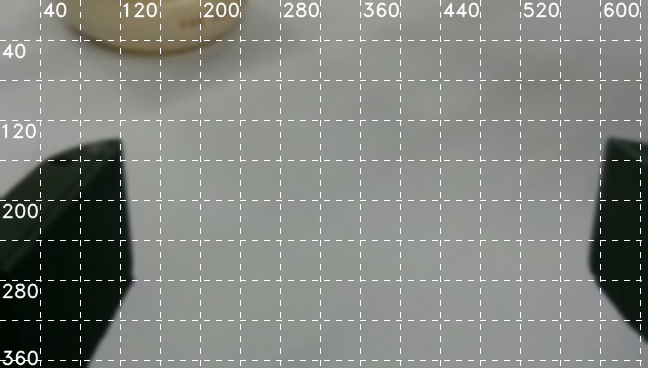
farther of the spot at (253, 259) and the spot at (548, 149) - the spot at (548, 149)
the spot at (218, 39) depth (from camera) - 0.331 m
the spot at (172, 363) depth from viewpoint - 0.199 m
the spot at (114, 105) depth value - 0.280 m
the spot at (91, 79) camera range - 0.291 m
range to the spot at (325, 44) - 0.345 m
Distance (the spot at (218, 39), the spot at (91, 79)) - 0.073 m
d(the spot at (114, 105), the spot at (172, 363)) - 0.130 m
